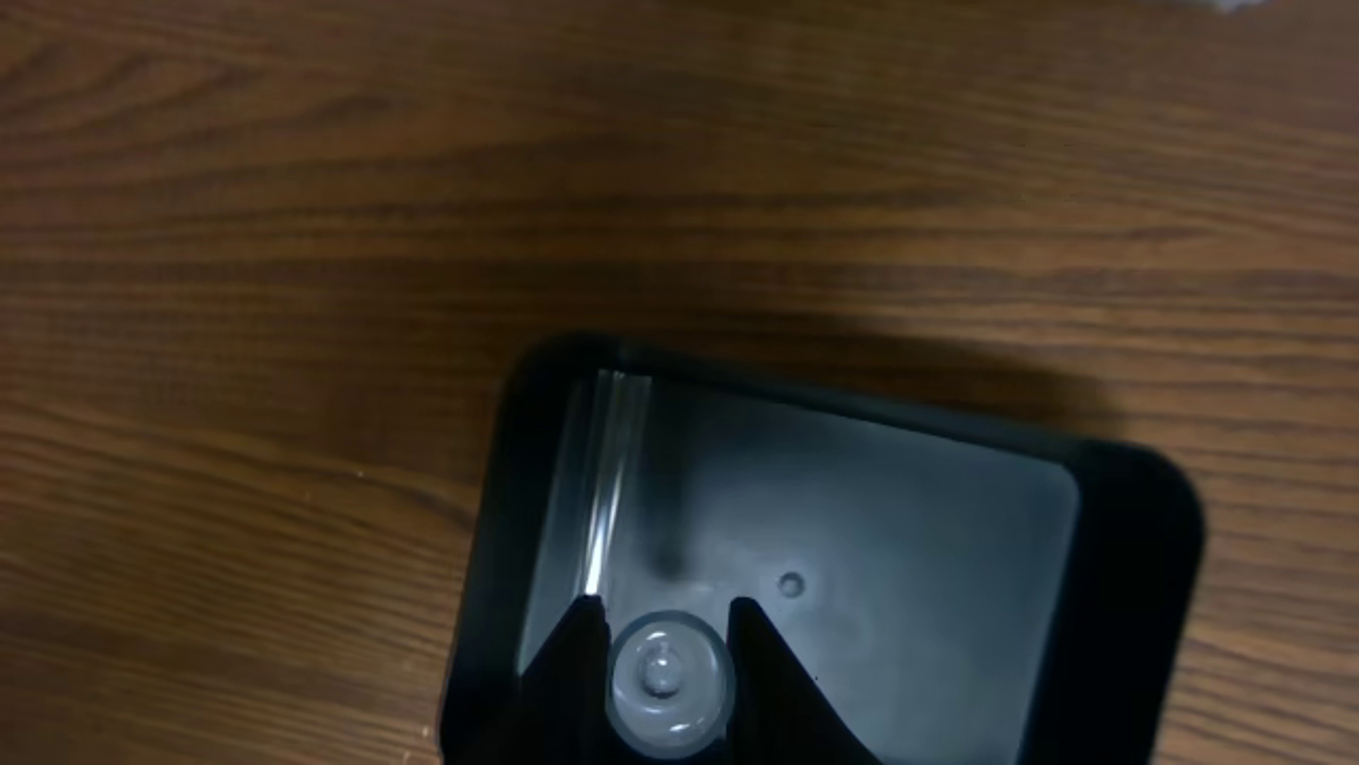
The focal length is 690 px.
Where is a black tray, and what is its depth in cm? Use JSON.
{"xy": [1124, 574], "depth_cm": 18.9}
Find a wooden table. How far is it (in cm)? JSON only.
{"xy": [253, 253], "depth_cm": 23.4}
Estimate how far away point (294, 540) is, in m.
0.234
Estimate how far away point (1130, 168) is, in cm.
21.7
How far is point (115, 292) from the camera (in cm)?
23.7
